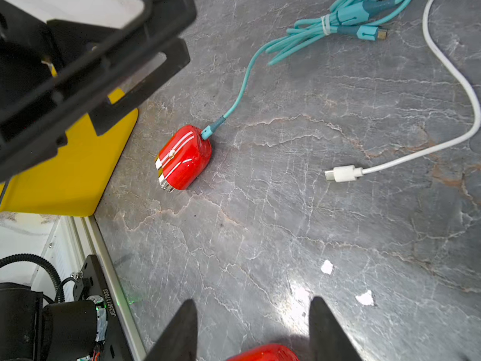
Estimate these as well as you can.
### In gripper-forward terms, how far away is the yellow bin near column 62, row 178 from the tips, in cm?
The yellow bin near column 62, row 178: 28.7 cm.

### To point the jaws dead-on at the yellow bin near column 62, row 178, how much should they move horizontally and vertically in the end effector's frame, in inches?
Go 11.3 in left and 4.2 in down.

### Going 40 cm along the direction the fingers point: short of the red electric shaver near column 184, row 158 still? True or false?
false

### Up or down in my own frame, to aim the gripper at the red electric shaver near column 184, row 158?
The gripper should go down.

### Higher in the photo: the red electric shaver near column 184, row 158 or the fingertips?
The red electric shaver near column 184, row 158 is higher in the photo.

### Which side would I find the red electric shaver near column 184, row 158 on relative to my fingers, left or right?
Pretty sure it's left.

